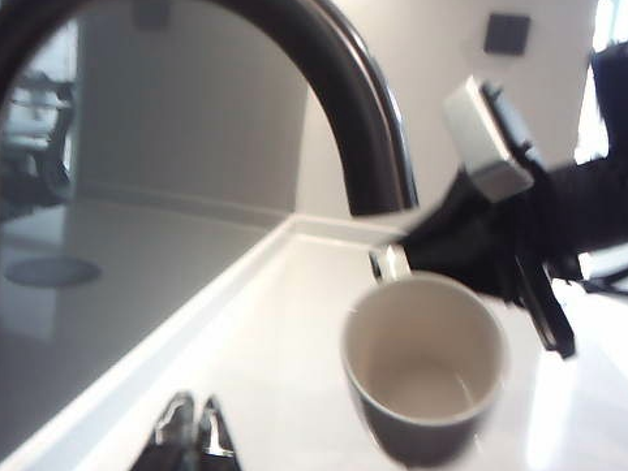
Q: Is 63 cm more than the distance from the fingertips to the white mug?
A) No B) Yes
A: B)
